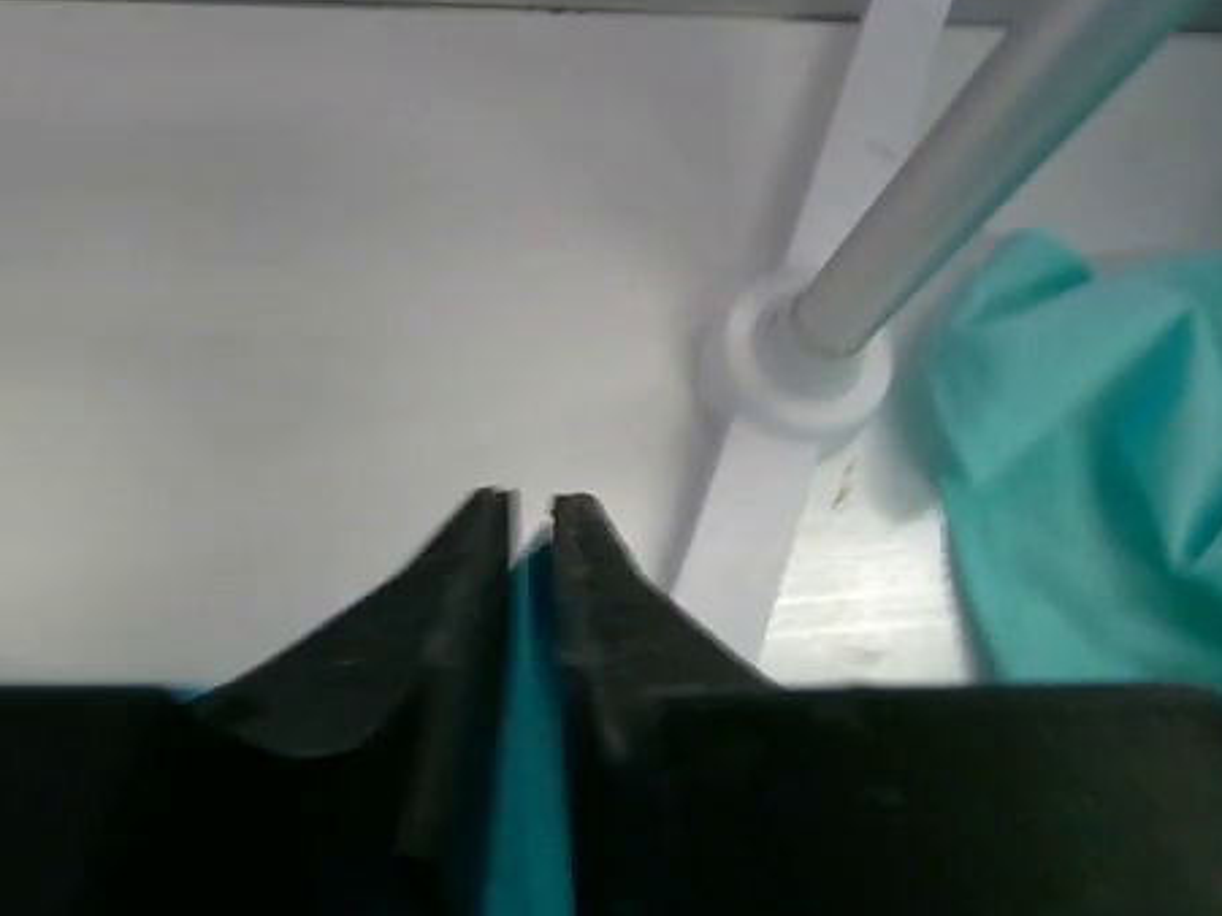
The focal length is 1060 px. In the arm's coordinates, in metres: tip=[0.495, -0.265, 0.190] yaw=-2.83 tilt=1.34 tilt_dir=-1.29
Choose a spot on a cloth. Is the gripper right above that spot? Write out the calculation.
Cloth: pixel (1177, 448)
Spot straight below the gripper: (469, 707)
Error right in the image ≈ 0.201 m
Error up in the image ≈ 0.066 m
Image right, in the arm's axes = (cos(yaw), sin(yaw)) = (cos(-2.83), sin(-2.83)) = (-0.952, -0.307)
Image up, in the arm's axes = (-sin(yaw), cos(yaw)) = (0.307, -0.952)
Move = error right · image right + error up · image up = 0.201 · (-0.952, -0.307) + 0.066 · (0.307, -0.952) = (-0.171, -0.125) m
Target = tip + move = (0.495, -0.265) + (-0.171, -0.125) = (0.324, -0.390) m
Length of the move = √((-0.171)² + (-0.125)²) = 0.212 m
Lined up (within 0.02 m)? 0.212 ≥ 0.02, so no
